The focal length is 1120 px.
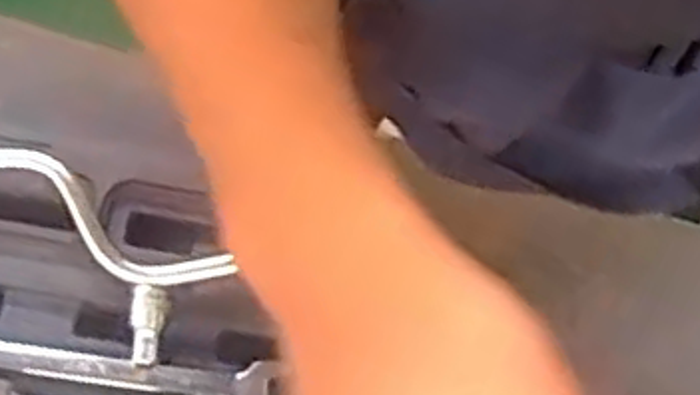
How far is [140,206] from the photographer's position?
589mm

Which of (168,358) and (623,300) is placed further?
(623,300)

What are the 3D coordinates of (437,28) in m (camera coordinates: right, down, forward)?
(0.031, -0.059, 0.392)

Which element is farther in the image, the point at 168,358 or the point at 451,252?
the point at 168,358

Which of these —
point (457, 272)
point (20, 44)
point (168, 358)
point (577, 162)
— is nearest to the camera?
point (457, 272)

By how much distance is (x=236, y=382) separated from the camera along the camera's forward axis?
0.57m

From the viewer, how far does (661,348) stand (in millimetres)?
628

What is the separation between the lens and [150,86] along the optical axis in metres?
0.61

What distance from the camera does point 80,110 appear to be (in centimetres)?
59.8

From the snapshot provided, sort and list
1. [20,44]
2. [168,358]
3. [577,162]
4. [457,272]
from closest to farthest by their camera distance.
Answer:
1. [457,272]
2. [577,162]
3. [168,358]
4. [20,44]

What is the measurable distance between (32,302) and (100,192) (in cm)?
6.9

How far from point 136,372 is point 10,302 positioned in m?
0.08

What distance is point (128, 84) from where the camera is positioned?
23.87 inches

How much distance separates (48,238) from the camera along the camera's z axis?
1.946 feet

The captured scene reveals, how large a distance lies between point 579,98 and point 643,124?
3.4cm

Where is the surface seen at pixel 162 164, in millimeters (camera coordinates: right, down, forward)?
(-99, -17, 585)

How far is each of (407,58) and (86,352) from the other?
0.25m

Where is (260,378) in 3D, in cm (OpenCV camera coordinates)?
(-4.6, 9.1, 57.1)

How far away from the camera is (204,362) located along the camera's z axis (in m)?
0.57

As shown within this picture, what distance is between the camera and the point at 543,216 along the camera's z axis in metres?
0.62

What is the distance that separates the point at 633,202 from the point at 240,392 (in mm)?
214

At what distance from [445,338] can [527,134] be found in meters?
0.20

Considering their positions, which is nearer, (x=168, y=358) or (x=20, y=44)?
(x=168, y=358)
